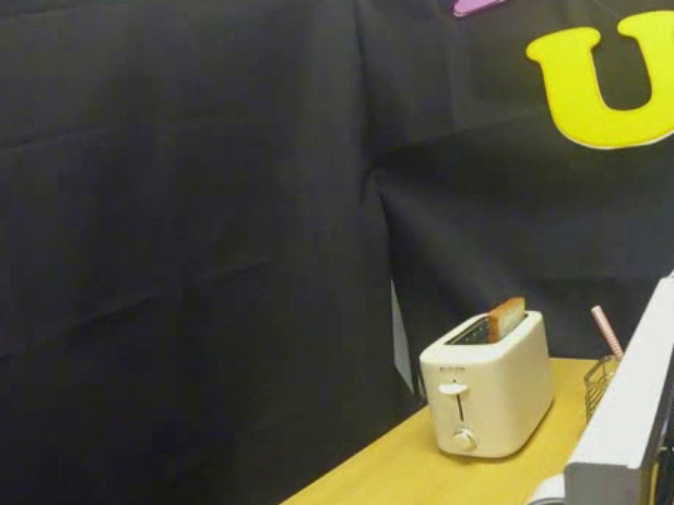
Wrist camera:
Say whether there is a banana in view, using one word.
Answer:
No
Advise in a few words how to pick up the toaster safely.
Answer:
Let it cool, then grip both sides.
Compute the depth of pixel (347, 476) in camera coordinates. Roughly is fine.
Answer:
Around 23 inches
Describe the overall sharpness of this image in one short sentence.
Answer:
The image is slightly soft, but the main objects are still easy to make out.
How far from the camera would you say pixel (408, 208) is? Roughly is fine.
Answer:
Around 43 inches
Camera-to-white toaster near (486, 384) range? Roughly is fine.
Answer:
Around 21 inches
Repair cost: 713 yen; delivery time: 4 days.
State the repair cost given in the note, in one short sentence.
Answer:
The repair cost is 713 yen.
